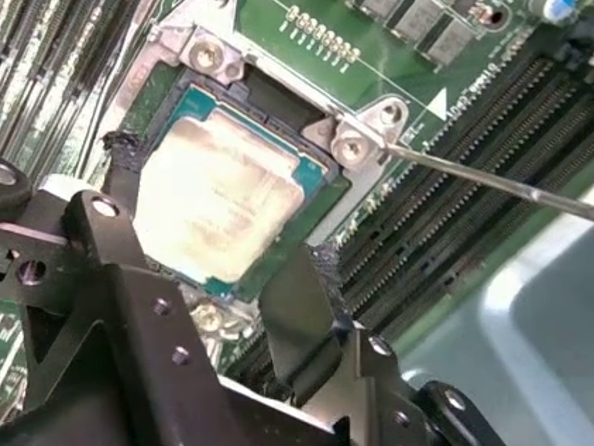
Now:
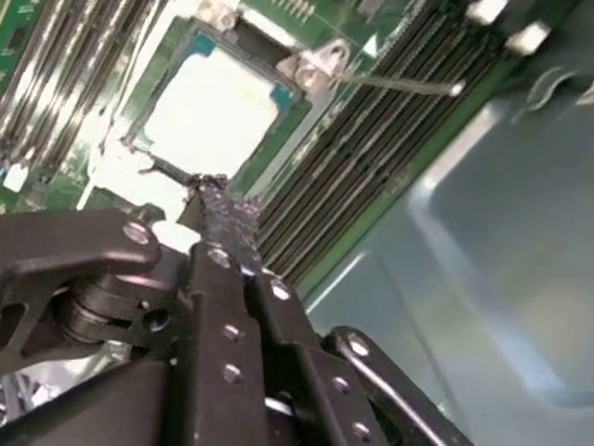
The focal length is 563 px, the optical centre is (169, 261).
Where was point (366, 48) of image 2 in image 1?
[431, 107]
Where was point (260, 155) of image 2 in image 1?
[277, 248]
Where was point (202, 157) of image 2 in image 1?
[197, 253]
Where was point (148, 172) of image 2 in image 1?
hidden
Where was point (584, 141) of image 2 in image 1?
out of view
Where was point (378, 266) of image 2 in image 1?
hidden
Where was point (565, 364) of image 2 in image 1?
out of view
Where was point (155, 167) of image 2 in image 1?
hidden
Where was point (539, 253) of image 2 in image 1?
out of view
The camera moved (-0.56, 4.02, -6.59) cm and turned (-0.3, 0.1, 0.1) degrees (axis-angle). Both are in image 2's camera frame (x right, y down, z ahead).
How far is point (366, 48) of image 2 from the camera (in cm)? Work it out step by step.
Same point in image 1: (431, 107)
Lens distortion: small
With the camera's turn undone = (431, 107) rotated by (0.3, -0.1, -0.1) degrees = (430, 103)
Shift in x = 430 − 366 = 64 px
Pixels from centre = 430 − 169 = 261 px
Depth = (focal length × move right − pixels from centre × move ahead) ÷ shift = (563 × (-0.56) − 261 × (-6.59)) ÷ 64 = (-315.28 − (-1719.99)) ÷ 64 = 1404.71 ÷ 64 = 21.9 cm
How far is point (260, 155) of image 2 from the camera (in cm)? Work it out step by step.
Same point in image 1: (277, 248)
Lens distortion: small
With the camera's turn undone = (277, 248) rotated by (0.3, -0.1, -0.1) degrees = (276, 245)
Shift in y = 245 − 155 = 90 px
Pixels from centre = 245 − 261 = -16 px
Depth = (focal length × move down − pixels from centre × move ahead) ÷ shift = (563 × 4.02 − (-16) × (-6.59)) ÷ 90 = (2263.26 − 105.44) ÷ 90 = 2157.82 ÷ 90 = 24.0 cm
